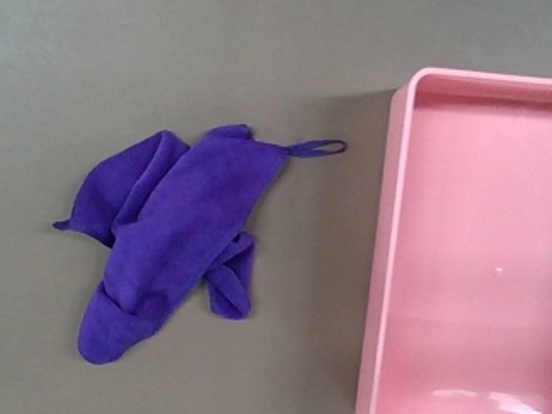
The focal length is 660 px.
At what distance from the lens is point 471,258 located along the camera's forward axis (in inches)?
22.92

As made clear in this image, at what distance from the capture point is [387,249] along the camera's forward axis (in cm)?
49.2

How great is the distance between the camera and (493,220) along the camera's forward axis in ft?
1.898

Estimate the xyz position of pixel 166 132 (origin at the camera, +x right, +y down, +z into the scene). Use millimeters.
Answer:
(-91, -61, 549)

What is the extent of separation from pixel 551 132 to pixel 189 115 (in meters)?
0.305

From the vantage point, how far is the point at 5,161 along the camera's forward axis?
21.95 inches

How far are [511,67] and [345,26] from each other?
0.470 ft

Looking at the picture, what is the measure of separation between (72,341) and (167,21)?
11.40 inches

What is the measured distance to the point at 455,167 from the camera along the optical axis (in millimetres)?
572

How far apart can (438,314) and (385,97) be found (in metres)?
0.196

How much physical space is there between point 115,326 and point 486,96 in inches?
14.24

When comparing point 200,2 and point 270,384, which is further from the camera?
point 270,384

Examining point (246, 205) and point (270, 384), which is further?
point (270, 384)

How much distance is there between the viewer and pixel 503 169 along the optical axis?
0.573m

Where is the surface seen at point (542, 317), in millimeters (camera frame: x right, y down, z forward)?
(240, 100, 593)

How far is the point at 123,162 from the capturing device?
1.804 ft

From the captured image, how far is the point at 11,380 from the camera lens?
1.915 ft

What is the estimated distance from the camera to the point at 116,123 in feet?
1.831

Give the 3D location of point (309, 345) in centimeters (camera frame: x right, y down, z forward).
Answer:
(3.0, 12.5, 59.0)

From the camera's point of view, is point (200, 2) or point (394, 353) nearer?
point (200, 2)

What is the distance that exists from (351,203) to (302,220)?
1.77 inches
